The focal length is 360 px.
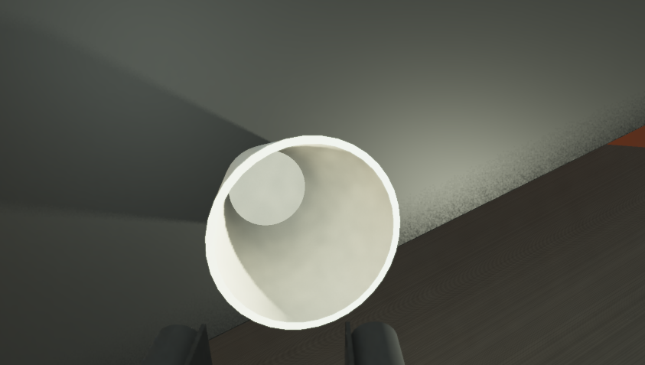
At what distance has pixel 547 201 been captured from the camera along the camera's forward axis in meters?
0.581

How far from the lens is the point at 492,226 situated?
565 millimetres

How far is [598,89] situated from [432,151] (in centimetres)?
17.6

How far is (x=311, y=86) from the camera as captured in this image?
23.2 cm

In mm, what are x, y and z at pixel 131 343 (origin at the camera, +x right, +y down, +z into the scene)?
(-121, 102, 225)

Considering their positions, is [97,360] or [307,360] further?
[307,360]

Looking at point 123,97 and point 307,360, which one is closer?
point 123,97

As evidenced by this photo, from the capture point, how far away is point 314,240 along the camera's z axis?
202 mm

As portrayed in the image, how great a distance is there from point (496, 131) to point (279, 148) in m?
0.222

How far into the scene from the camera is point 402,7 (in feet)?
0.794

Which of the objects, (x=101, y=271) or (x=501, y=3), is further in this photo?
(x=501, y=3)

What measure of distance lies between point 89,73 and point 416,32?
0.205m

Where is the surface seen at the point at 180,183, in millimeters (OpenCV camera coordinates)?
(-86, 1, 217)

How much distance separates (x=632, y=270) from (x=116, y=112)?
516 millimetres

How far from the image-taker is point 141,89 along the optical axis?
0.201m

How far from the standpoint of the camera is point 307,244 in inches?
8.01

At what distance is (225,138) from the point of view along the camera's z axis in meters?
0.221

